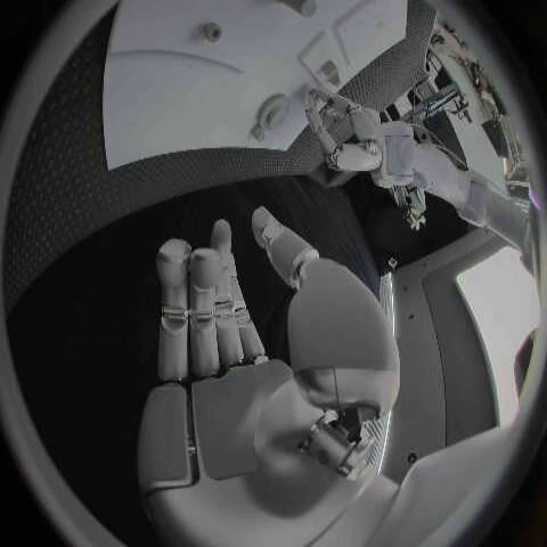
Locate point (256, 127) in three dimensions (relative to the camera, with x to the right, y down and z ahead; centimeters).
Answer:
(-2.1, -20.6, 22.5)

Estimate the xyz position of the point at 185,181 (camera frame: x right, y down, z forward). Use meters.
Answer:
(-0.149, -0.130, 0.232)

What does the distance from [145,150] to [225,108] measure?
111 millimetres

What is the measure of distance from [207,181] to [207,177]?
0.015 meters

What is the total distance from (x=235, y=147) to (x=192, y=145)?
0.093 m

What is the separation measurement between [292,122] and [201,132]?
0.206 m

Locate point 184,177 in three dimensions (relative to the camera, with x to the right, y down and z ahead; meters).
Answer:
(-0.145, -0.132, 0.221)

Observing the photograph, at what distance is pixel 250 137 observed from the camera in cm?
24.4

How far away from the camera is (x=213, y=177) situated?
0.283m

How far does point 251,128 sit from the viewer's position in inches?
8.76

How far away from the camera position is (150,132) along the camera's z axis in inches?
4.48

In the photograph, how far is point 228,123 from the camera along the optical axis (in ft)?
0.603

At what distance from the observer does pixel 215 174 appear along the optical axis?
0.281 metres

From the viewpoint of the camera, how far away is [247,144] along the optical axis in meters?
0.259

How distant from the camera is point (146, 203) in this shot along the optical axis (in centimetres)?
19.8

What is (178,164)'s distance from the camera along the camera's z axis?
18.9 cm
